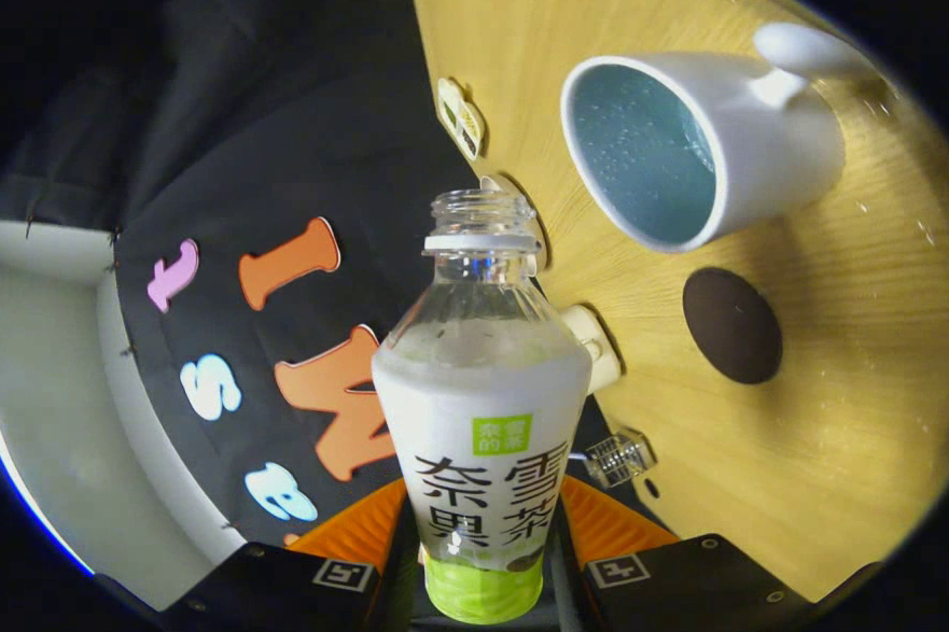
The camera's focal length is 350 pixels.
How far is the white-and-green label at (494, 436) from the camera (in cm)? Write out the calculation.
Physical span: about 1.3 cm
Edge pixels: (472, 438), (530, 433)
Span in the image = sqrt((530 - 472)^2 + (438 - 433)^2) = 58 px
Depth = focal length * physical span / span in the image = 350 * 1.3 / 58 = 7.8 cm
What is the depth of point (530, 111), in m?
0.29
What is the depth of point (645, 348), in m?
0.33
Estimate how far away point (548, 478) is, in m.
0.09
